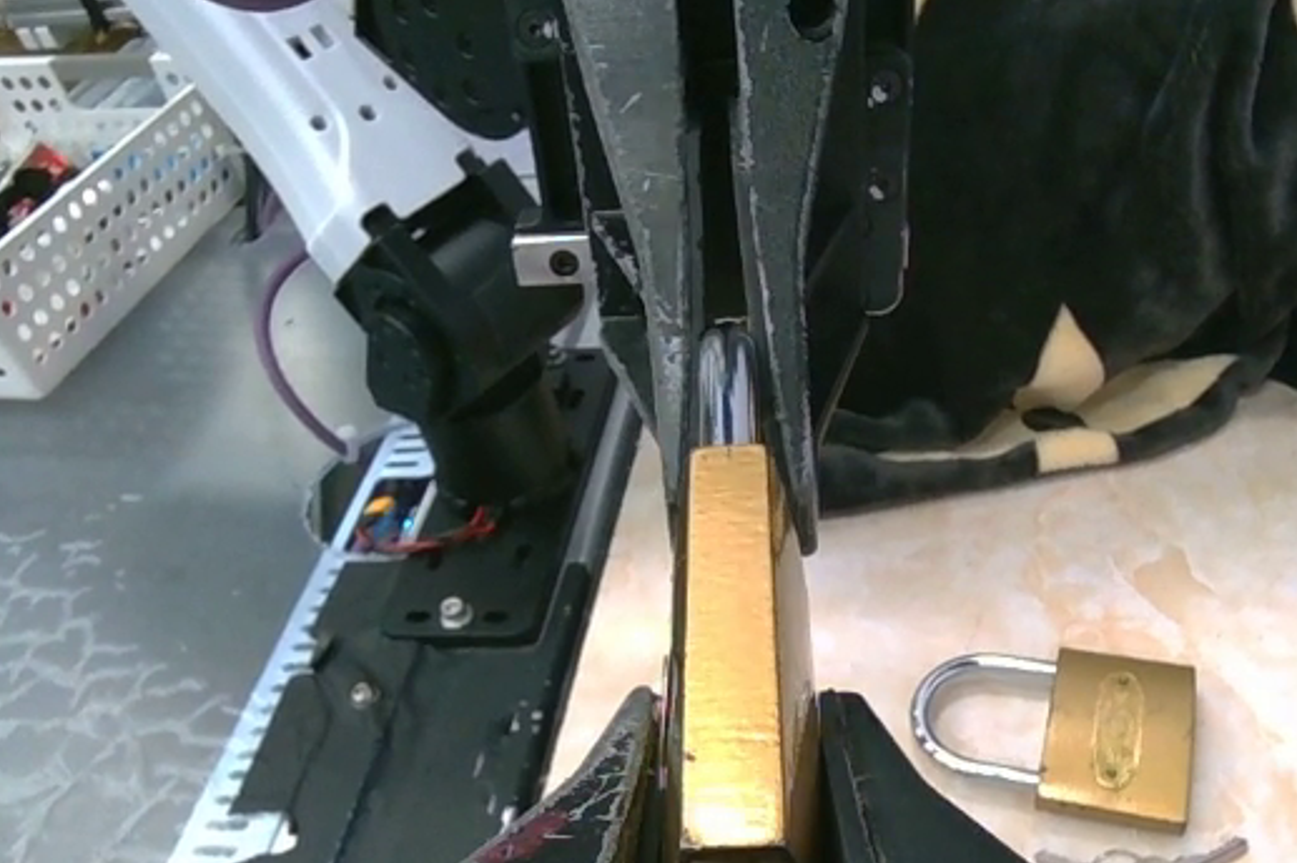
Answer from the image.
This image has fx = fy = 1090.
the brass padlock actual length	100 mm
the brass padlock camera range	376 mm
